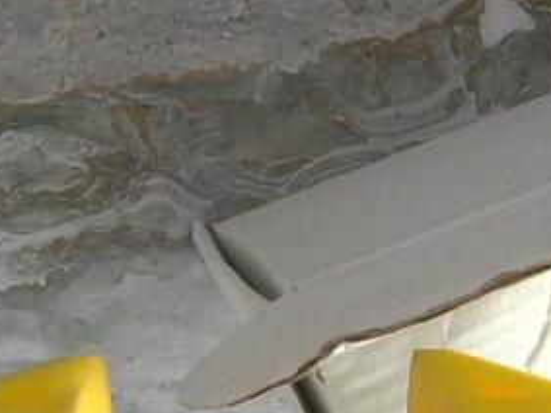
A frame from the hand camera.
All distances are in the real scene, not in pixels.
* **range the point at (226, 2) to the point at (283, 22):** 2.0 cm.
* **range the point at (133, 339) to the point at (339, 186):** 8.6 cm.
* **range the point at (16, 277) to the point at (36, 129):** 4.9 cm.
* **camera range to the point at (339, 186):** 25.4 cm.
